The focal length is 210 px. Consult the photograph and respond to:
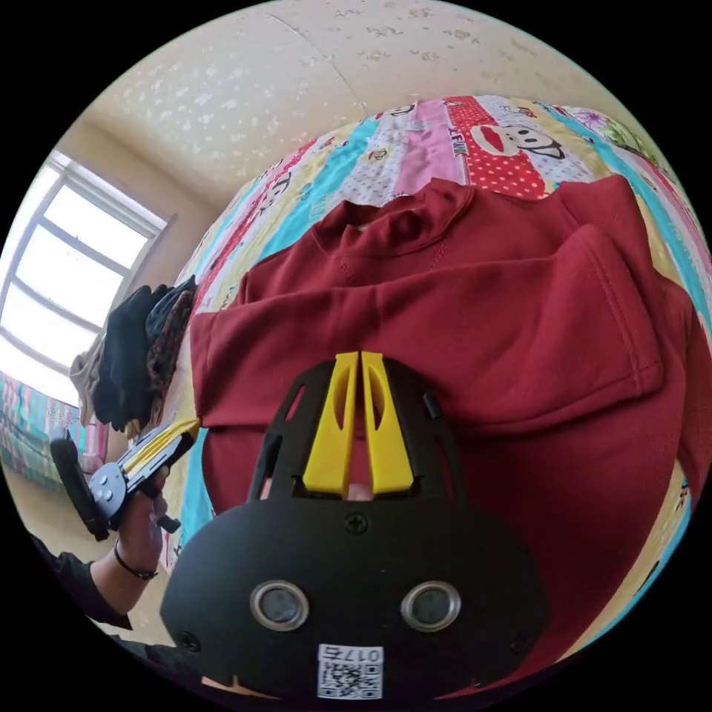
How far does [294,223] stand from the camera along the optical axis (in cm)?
31.4

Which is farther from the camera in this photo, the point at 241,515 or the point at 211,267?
the point at 211,267

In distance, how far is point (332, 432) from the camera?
7.6 cm

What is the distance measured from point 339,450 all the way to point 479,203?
0.746ft

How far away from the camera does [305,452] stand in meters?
0.068

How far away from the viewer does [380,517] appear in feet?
0.148

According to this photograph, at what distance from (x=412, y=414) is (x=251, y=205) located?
2.681ft

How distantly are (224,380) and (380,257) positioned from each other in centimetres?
19.3

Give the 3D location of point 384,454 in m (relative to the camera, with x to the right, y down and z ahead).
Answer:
(0.010, 0.032, 0.069)

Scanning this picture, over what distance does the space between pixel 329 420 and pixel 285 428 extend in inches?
0.69

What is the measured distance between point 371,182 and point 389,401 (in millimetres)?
359

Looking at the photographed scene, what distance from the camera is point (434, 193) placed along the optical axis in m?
0.164

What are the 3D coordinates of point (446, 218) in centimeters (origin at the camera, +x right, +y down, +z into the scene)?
(8.0, -13.0, 15.0)

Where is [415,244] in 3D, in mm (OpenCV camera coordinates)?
(52, -104, 160)

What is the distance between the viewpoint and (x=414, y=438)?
0.238 feet

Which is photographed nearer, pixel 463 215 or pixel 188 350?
pixel 463 215

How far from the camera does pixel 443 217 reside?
0.151 m

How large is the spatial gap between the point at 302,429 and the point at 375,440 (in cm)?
2.8

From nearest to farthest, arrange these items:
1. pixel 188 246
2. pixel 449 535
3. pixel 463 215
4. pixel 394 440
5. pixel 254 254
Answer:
pixel 449 535
pixel 394 440
pixel 463 215
pixel 254 254
pixel 188 246

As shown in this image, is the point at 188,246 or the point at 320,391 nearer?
the point at 320,391

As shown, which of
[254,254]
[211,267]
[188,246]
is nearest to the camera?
[254,254]

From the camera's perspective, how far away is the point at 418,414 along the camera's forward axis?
0.266 feet

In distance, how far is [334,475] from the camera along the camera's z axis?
0.204ft
